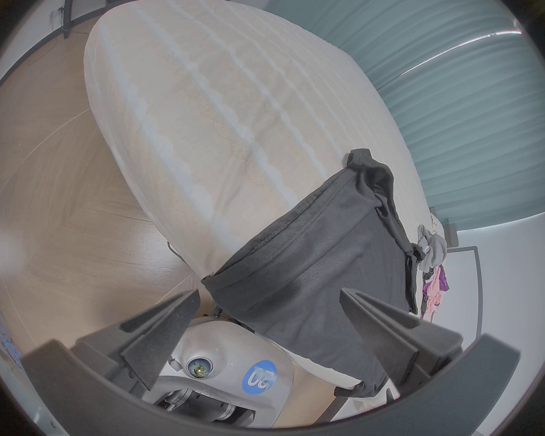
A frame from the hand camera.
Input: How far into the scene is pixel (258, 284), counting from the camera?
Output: 0.126m.
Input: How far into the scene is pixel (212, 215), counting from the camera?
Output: 0.127m.
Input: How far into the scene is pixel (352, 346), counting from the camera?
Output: 0.174m.
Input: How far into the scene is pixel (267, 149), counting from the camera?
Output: 0.160m.
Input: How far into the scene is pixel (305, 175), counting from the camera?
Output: 0.184m.
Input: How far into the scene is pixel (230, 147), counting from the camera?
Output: 0.139m.
